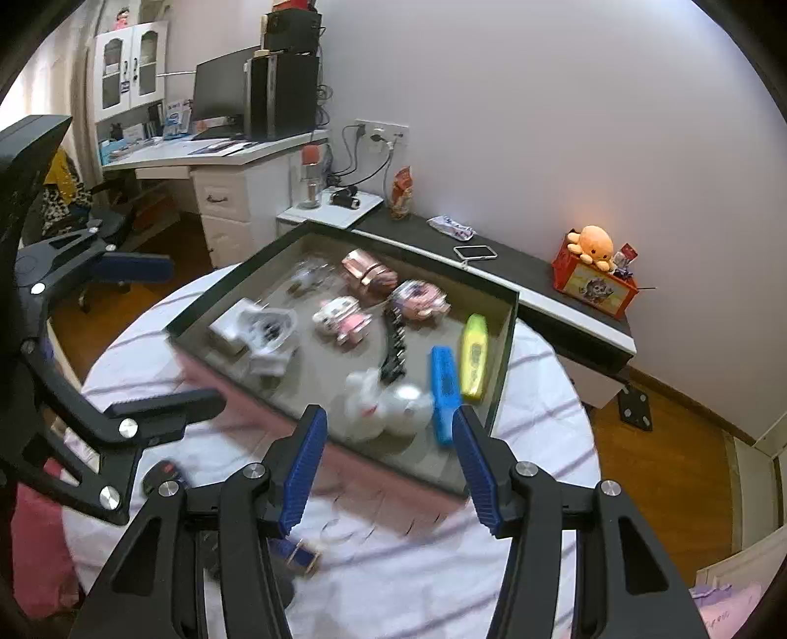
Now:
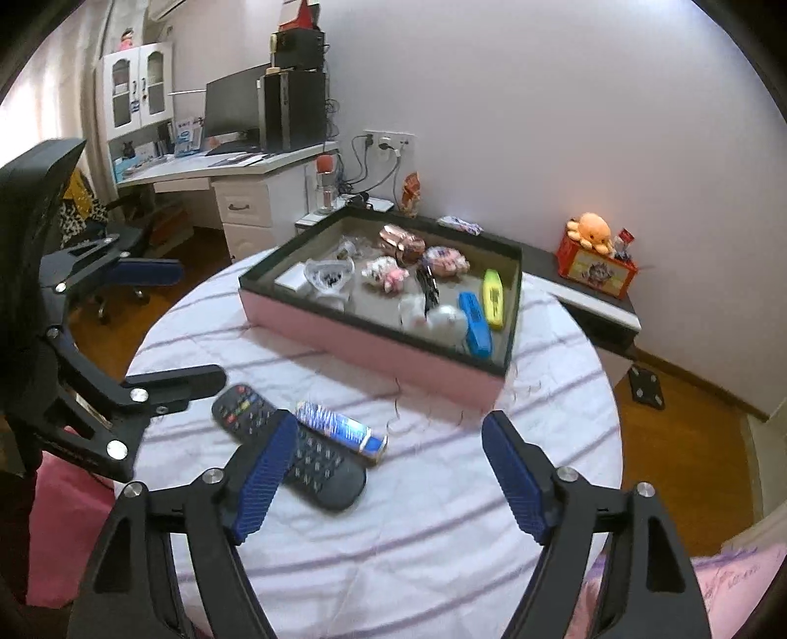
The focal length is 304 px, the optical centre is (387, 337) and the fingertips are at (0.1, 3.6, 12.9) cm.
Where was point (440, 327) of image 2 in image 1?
[395, 415]
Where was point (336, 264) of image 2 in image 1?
[277, 313]
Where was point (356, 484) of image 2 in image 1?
[286, 593]
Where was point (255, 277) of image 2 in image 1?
[184, 326]
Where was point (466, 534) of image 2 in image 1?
out of view
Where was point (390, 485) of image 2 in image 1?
[323, 597]
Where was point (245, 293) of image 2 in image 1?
[173, 345]
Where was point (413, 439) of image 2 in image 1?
[352, 549]
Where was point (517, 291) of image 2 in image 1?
[506, 343]
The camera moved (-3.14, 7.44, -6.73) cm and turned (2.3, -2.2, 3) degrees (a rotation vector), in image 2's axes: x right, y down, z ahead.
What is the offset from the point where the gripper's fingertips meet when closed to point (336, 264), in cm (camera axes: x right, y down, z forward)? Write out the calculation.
Same point in image 1: (277, 313)
Lens distortion: small
Without the rotation = (277, 313) rotated by (-2.3, 2.2, -3) degrees = (289, 331)
Disparity in y = 331 - 264 = 67 px
Pixels from centre = 331 - 337 = -6 px
Depth = (focal length · move down - pixels from centre · move ahead) / disparity = (304 · 7.44 - (-6) · (-6.73)) / 67 = (2261.76 - 40.38) / 67 = 2221.38 / 67 = 33.2 cm
Right of the camera ≈ -5.8 cm
Down from the camera ≈ -8.1 cm
From the fingertips = (right, down, depth) - fingertips = (-5.8, -8.1, 33.2) - (0.1, 3.6, 12.9) = (-5.9, -11.7, 20.3) cm
Between the fingers? no
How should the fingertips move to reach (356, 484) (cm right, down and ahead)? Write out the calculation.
Same point in image 1: (286, 593)
Lens distortion: too large to triangulate
Depth ≈ 19.8 cm
Right of the camera ≈ -2.2 cm
Down from the camera ≈ 10.6 cm
From the fingertips = (right, down, depth) - fingertips = (-2.2, 10.6, 19.8) - (0.1, 3.6, 12.9) = (-2.3, 7.0, 6.9) cm
Between the fingers? no
